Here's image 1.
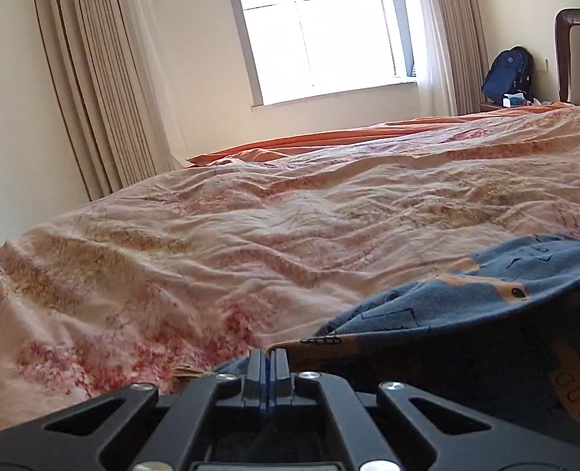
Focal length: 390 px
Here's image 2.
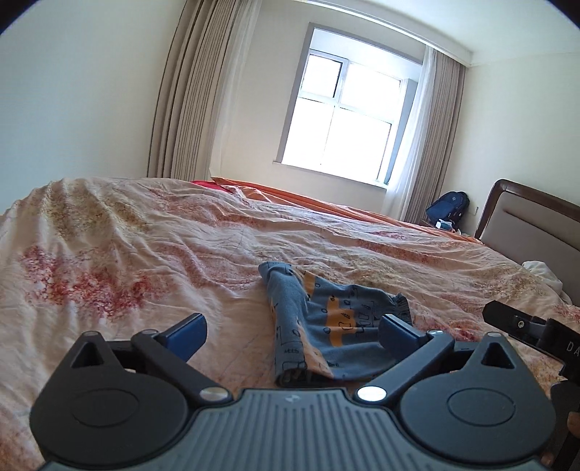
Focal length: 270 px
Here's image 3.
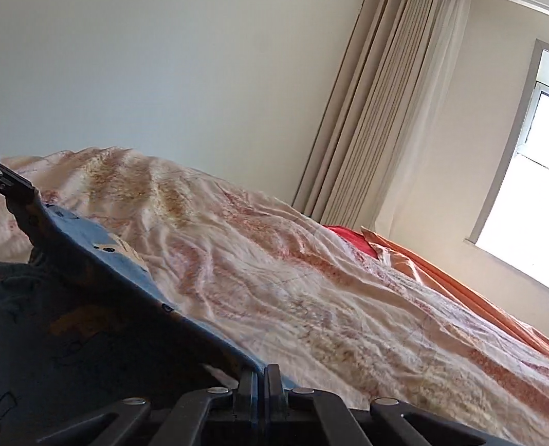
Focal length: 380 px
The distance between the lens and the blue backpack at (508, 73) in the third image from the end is 212.9 cm.
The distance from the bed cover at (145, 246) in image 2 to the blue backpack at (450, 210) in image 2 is 254.1 cm.
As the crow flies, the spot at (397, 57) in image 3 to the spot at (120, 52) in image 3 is 195.3 cm.
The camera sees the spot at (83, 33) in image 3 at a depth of 126.8 cm.
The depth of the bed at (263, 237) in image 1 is 46.7 cm.
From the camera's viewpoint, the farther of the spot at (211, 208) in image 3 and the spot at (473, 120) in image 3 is the spot at (473, 120) in image 3.
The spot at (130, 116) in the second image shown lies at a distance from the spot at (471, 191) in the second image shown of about 319.5 cm.
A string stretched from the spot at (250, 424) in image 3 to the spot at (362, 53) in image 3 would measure 302.9 cm.
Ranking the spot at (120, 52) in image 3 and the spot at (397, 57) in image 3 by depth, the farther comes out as the spot at (397, 57) in image 3.
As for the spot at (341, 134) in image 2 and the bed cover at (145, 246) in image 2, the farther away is the spot at (341, 134) in image 2.
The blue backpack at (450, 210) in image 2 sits 221.7 cm from the camera.
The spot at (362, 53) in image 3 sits 270.3 cm from the camera.
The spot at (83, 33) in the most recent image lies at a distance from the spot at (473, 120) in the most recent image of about 242.6 cm.
